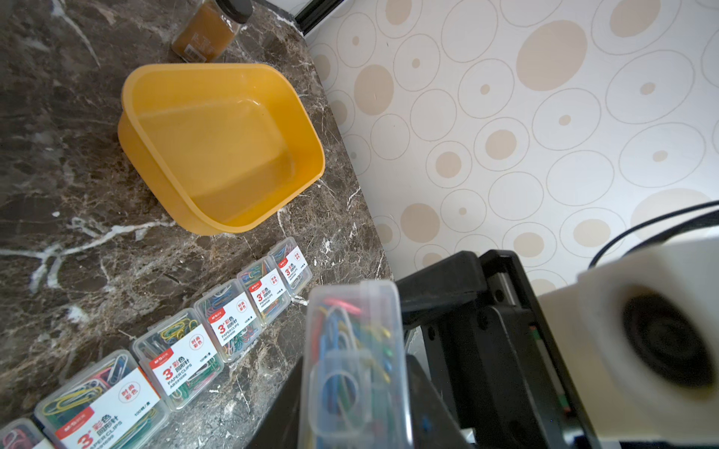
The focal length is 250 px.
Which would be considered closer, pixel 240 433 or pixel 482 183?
pixel 240 433

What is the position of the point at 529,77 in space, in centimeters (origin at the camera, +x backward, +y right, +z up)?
(-49.8, 34.3, 27.3)

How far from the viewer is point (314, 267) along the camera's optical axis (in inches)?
17.12

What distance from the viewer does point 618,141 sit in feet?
1.542

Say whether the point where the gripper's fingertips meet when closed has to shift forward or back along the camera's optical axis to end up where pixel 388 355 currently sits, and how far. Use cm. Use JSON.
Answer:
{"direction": "back", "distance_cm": 3.2}

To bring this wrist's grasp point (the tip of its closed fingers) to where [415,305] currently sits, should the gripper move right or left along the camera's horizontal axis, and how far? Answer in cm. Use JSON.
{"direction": "right", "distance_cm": 2.7}

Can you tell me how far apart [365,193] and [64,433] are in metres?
0.629

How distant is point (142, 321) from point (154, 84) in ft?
0.681

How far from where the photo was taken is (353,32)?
601mm

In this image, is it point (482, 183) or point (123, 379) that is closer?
point (123, 379)

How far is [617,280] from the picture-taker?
0.074 metres

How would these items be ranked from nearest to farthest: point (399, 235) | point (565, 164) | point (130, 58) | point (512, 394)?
1. point (512, 394)
2. point (130, 58)
3. point (565, 164)
4. point (399, 235)

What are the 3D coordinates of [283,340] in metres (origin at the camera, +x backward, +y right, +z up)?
(-0.349, -0.101, -0.151)

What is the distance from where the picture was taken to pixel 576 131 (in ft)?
1.615

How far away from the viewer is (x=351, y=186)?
602mm

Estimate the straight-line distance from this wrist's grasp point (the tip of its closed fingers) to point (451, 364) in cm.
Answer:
6.9

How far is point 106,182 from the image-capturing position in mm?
232

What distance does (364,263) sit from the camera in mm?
570

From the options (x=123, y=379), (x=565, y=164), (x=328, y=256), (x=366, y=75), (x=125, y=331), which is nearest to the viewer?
(x=123, y=379)

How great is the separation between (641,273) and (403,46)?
0.635m

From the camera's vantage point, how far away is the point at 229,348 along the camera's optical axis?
0.265m

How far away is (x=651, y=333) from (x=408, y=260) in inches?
26.17

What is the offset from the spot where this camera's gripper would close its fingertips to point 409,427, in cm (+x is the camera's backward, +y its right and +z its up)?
(3.7, 1.2, 0.6)

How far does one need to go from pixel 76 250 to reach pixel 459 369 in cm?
29.8

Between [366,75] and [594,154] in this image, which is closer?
[594,154]

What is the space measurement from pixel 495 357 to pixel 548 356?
0.066ft

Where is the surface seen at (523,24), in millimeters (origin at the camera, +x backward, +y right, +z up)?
(-478, 318, 357)
